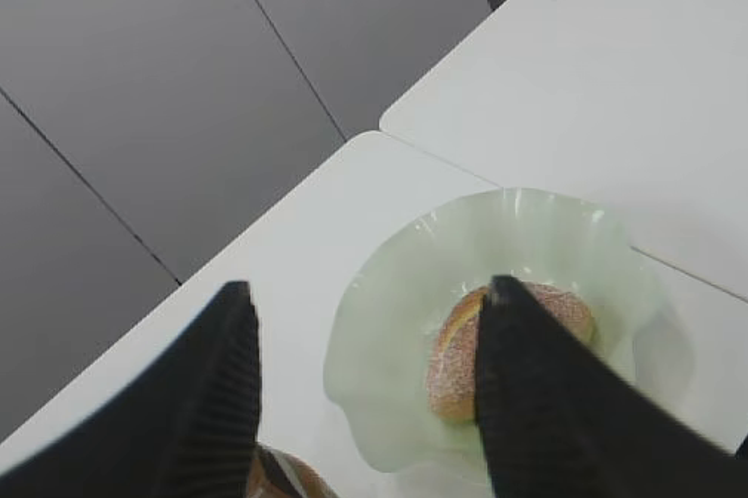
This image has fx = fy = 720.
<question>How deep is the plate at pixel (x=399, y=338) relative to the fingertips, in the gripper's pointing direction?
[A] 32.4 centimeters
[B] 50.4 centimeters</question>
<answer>[A] 32.4 centimeters</answer>
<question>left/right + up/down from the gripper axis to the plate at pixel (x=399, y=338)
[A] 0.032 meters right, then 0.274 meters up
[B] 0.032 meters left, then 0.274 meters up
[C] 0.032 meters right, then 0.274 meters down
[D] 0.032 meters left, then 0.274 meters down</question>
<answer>[C] 0.032 meters right, then 0.274 meters down</answer>
